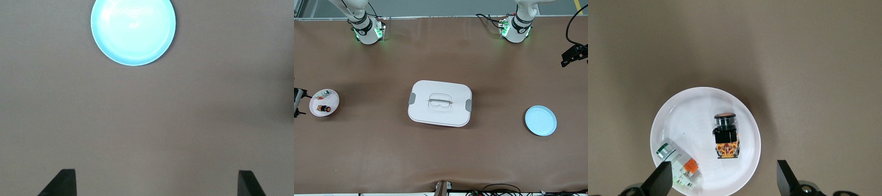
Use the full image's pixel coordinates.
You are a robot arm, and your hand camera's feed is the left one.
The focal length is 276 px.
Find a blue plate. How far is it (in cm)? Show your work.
Location: (134, 23)
Opposite edges: (90, 22), (176, 22)
Span in the image = 176 - 90 = 86 px
Actual span ≈ 18.9 cm
Depth = focal length * actual span / span in the image = 276 * 18.9 / 86 = 60.7 cm
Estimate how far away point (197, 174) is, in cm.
67.4
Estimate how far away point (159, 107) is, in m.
0.647
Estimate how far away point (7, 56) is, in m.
0.637
